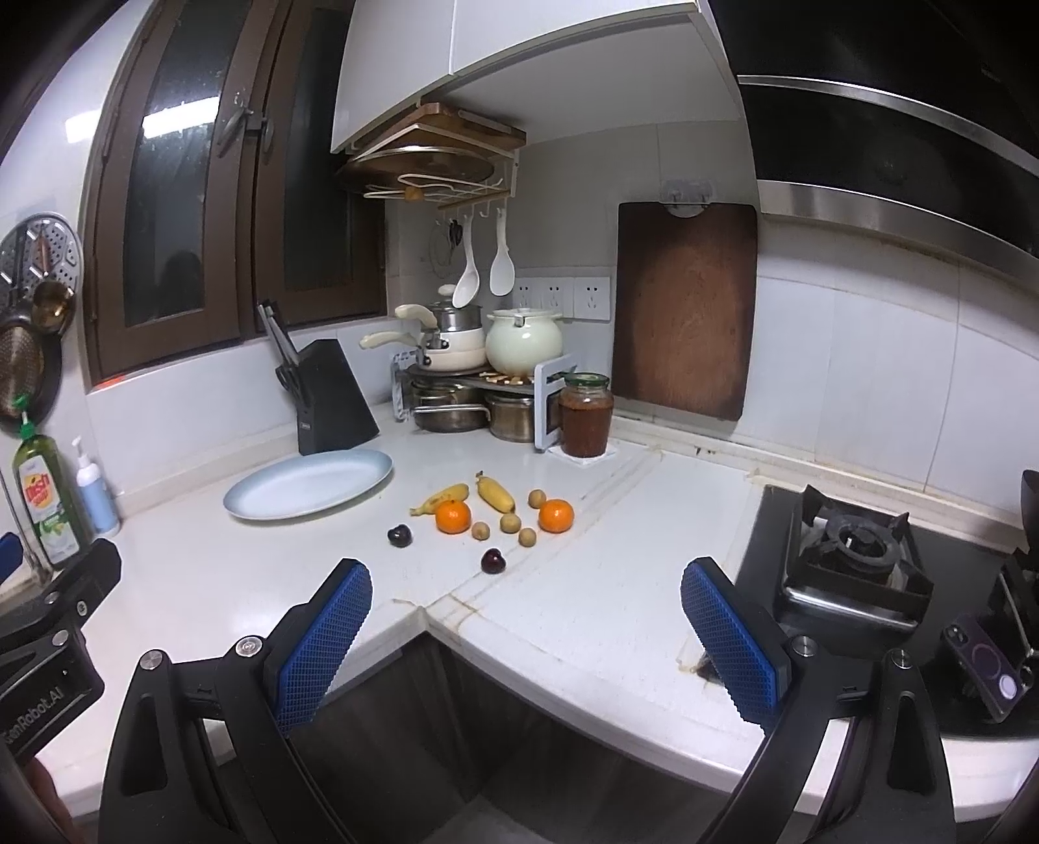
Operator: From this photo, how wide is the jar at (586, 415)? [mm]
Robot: About 98 mm across.
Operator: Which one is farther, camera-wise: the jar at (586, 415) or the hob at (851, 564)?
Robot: The jar is the more distant one.
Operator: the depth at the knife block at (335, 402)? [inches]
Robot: It's about 28.8 in away.
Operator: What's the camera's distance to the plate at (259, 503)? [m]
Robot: It's 0.559 m away.
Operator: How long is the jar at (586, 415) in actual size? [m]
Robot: About 0.158 m, I think.
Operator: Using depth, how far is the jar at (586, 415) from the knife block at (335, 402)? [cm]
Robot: That's roughly 48.7 cm.
